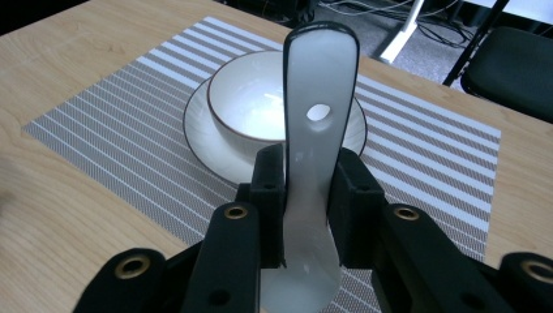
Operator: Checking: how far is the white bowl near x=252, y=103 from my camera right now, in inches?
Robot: ~11.2 inches
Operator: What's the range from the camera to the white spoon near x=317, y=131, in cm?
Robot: ~8.4 centimetres
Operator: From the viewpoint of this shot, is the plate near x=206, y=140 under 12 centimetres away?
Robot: no
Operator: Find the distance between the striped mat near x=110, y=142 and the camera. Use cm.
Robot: ~29.2 centimetres
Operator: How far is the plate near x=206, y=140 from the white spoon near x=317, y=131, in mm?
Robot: ~215 millimetres
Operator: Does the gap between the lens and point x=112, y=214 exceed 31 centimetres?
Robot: no
